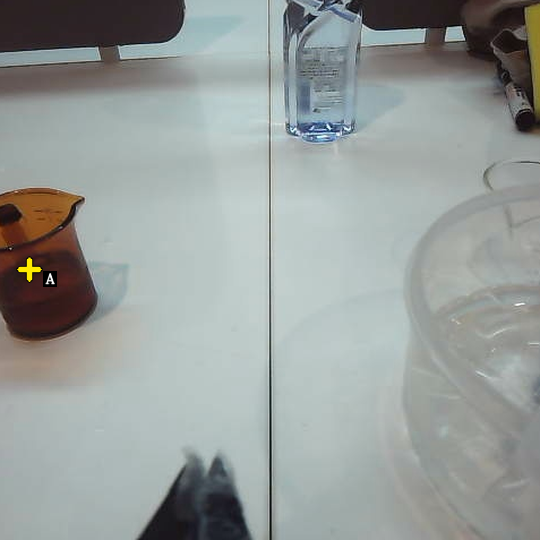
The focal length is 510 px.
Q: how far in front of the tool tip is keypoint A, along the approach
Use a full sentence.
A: Ignoring sideways offset, keypoint A is ahead of the fingertips along the approach axis by 151 mm.
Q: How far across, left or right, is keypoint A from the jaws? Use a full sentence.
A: To be in line with keypoint A, the fingertips should slide 105 mm left.
